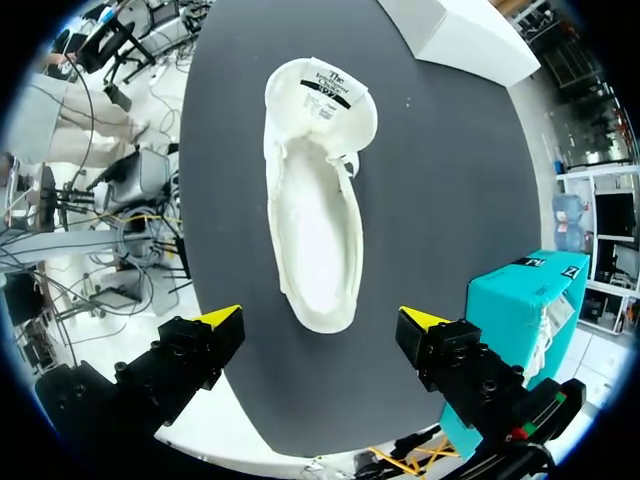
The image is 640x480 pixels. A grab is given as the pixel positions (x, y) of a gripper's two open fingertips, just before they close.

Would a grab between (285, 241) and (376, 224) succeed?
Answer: No

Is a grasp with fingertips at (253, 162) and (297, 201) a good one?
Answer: Yes

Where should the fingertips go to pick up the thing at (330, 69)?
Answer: [[266, 230], [366, 219]]

